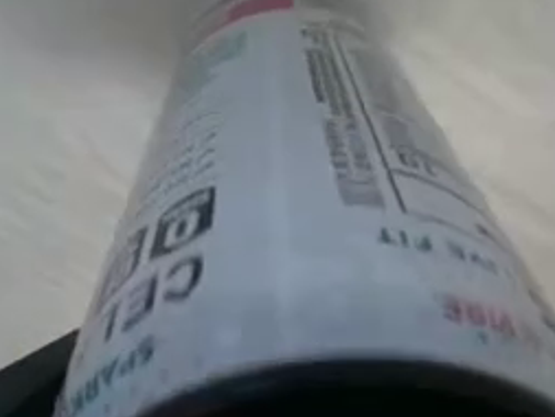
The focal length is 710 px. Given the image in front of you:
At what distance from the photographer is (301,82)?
0.11 metres

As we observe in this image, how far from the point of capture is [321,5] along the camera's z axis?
0.17 metres

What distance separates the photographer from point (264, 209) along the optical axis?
77 millimetres

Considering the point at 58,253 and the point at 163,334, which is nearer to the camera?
the point at 163,334

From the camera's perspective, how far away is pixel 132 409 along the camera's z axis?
0.195ft

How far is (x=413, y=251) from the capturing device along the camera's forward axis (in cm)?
7.2

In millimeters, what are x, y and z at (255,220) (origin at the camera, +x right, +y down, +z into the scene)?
(-2, 1, 76)

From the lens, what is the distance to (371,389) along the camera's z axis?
60 mm

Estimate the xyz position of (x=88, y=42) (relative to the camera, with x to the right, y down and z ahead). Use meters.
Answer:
(-0.051, -0.045, 0.196)

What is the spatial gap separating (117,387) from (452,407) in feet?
0.10

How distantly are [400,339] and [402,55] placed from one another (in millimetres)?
154

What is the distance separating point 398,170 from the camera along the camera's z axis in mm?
88

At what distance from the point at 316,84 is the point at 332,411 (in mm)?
62

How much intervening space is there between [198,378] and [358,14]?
0.15 meters

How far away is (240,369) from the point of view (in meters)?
0.06

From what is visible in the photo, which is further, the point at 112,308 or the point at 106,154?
the point at 106,154

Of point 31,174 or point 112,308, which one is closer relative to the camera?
point 112,308

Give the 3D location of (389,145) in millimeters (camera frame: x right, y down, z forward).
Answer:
(15, -8, 94)

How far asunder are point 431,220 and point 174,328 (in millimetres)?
31

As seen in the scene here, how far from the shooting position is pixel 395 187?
8.3 centimetres

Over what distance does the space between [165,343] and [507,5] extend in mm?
166
